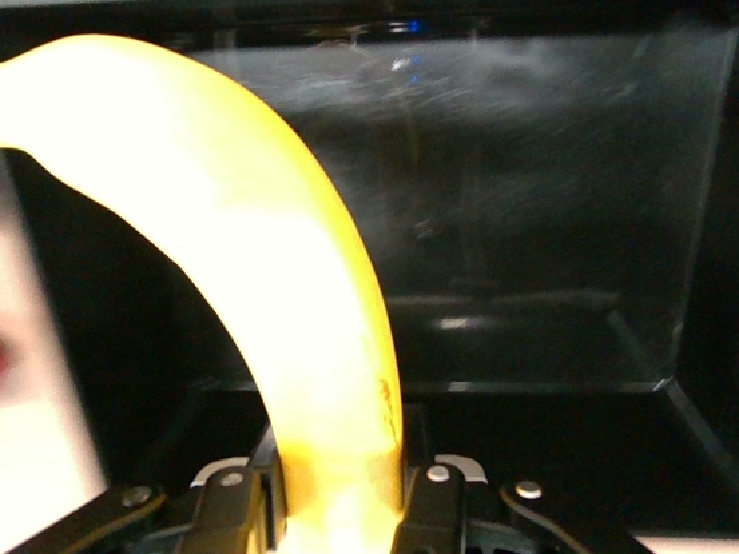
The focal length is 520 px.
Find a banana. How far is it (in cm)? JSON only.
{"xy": [154, 134], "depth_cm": 9.7}
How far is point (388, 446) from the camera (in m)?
0.120
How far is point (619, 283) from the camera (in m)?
0.295
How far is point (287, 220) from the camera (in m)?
0.103
